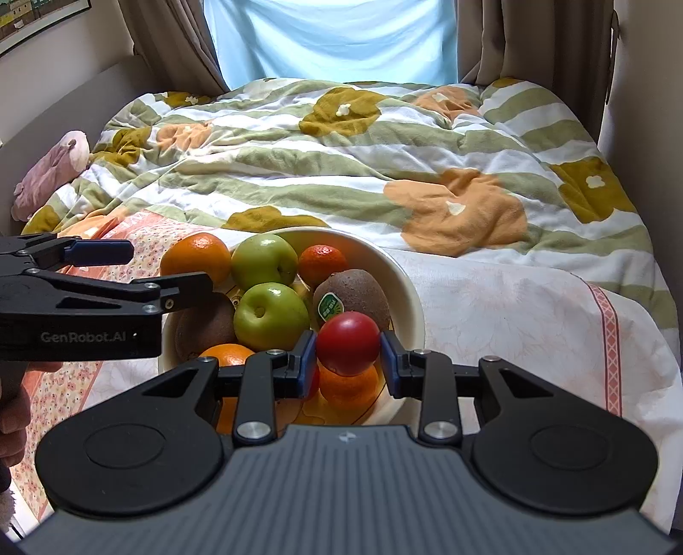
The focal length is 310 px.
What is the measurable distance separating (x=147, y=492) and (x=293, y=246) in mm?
251

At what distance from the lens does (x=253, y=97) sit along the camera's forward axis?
1.11 meters

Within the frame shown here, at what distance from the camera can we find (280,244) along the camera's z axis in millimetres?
247

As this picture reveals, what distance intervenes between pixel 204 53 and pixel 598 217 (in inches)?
64.76

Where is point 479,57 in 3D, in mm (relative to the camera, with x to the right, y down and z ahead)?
(471, -722, 877)

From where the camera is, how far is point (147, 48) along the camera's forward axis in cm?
111.7

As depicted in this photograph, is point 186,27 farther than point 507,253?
Yes

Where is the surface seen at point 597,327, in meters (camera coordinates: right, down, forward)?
(0.211, 0.054, 0.201)

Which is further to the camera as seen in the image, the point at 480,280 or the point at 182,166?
the point at 182,166

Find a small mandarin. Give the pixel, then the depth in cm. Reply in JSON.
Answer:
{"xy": [322, 263], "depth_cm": 24.2}

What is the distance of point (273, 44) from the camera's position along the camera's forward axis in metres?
1.22

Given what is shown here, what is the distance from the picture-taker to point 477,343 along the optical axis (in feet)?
0.73

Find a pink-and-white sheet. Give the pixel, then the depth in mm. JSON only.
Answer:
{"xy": [512, 308], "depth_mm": 235}

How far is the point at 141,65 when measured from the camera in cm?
115.6

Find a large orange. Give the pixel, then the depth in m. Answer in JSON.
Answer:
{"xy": [197, 258], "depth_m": 0.211}

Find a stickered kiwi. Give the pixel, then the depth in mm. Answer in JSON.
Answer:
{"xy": [354, 294], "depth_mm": 210}

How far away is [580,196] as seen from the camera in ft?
1.81

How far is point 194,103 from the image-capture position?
1.25 meters

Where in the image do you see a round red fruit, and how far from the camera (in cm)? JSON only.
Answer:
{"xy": [348, 343], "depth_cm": 13.0}

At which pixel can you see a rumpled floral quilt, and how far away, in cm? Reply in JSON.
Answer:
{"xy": [341, 162], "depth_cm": 71.5}

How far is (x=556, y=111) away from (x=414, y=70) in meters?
0.70

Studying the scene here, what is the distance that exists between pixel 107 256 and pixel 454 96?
41.22 inches

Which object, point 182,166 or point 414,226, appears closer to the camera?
point 414,226
